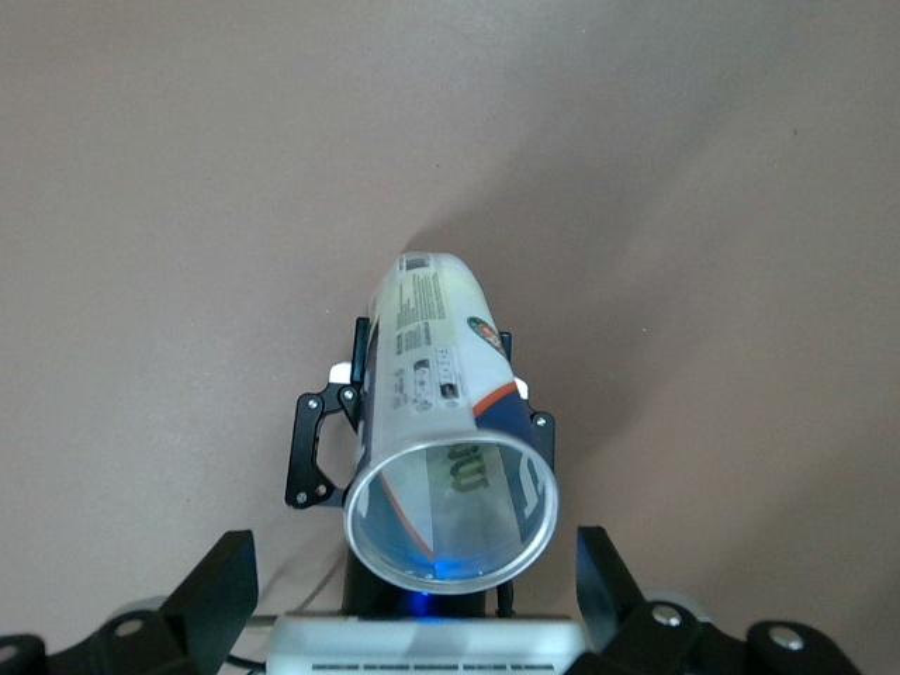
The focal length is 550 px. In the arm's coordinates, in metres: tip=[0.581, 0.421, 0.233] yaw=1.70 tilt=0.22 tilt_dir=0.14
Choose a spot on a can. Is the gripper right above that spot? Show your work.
Can: at (452, 506)
Going straight down, the gripper lands at: (422, 458)
Gap right in the image ≈ 0.011 m
Gap up in the image ≈ -0.020 m
Image right, in the arm's axes = (cos(yaw), sin(yaw)) = (cos(1.70), sin(1.70)) = (-0.129, 0.992)
Image up, in the arm's axes = (-sin(yaw), cos(yaw)) = (-0.992, -0.129)
Move = gap right × image right + gap up × image up = 0.011 × (-0.129, 0.992) + (-0.020) × (-0.992, -0.129) = (0.018, 0.013) m
New position = tip + move = (0.581, 0.421) + (0.018, 0.013) = (0.599, 0.434) m
Distance to move = √(0.018² + 0.013²) = 0.022 m
Lined up (within 0.02 m)? 0.022 ≥ 0.02, so no
